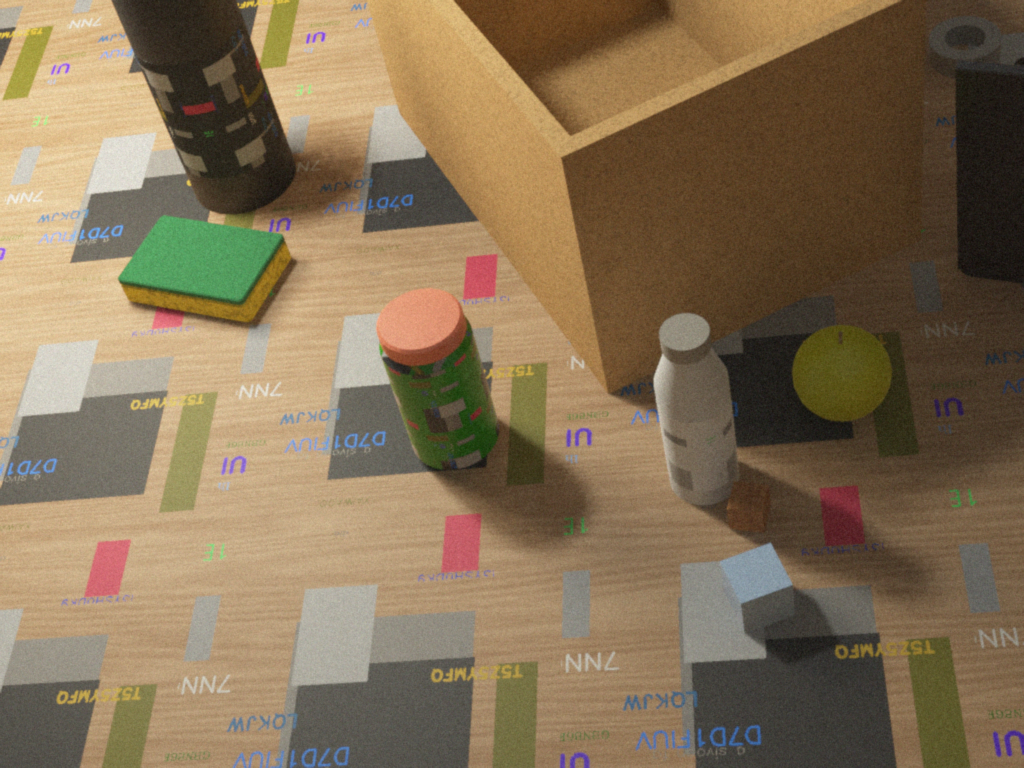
Looking at the block near (757, 588) and the sponge near (205, 268), the camera sits closer to the block.
Out of the jar near (437, 378) and the spot at pixel (385, 87), closest to the camera is the jar near (437, 378).
The camera's distance to the bottle near (695, 412) comes out to 0.980 m.
From the viewpoint of this photo, the spot at pixel (267, 324) is 1.233 m away.
From the viewpoint of this photo, the spot at pixel (191, 705) is 1.018 m away.
The camera sees the spot at pixel (599, 282) at a depth of 1.050 m.
